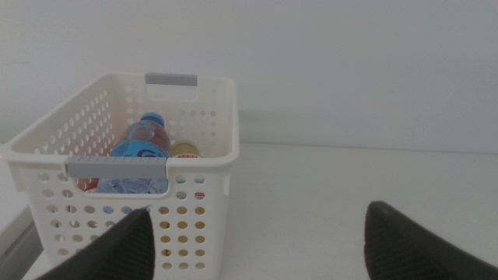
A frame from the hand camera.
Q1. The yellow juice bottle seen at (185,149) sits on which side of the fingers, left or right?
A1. left

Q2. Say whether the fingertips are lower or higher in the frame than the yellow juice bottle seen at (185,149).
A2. lower

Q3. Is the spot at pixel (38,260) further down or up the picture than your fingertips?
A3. down

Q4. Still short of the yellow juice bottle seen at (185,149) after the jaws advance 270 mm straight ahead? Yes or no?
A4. yes

